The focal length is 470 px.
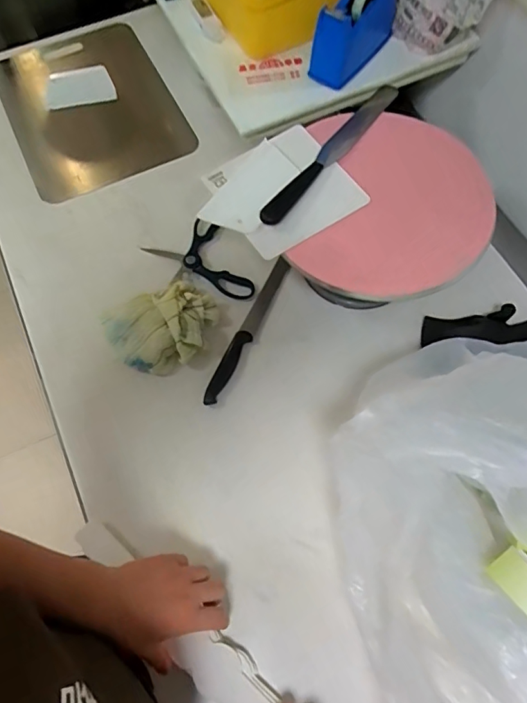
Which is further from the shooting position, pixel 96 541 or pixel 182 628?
pixel 96 541

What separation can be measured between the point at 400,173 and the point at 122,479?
0.541 m

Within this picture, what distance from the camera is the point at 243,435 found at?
2.072ft

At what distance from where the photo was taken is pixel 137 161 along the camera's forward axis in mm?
807

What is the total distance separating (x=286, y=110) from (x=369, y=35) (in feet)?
0.500

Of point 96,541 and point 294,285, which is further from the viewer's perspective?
point 294,285

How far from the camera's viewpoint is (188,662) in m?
0.489

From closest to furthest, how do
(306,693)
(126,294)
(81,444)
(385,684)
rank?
(385,684) → (306,693) → (81,444) → (126,294)

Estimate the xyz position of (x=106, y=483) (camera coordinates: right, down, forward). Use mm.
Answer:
(-203, 172, 580)

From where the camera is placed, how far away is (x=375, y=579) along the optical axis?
0.488m

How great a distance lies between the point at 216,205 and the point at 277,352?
0.218 metres

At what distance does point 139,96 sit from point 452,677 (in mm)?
1033

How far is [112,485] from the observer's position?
0.580 meters

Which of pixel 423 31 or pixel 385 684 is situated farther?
pixel 423 31

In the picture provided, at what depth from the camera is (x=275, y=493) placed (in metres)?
0.663

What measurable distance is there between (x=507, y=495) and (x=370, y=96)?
0.571m

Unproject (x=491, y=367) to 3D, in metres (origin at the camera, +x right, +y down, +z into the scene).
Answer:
(0.211, 0.016, 0.445)

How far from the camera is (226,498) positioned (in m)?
0.642

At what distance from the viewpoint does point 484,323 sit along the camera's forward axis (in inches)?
27.66

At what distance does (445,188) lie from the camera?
0.637 meters

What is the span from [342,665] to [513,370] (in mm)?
378

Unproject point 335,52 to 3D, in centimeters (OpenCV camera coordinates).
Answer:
(9.5, -40.2, 66.4)

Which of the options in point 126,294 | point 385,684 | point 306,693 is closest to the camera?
point 385,684
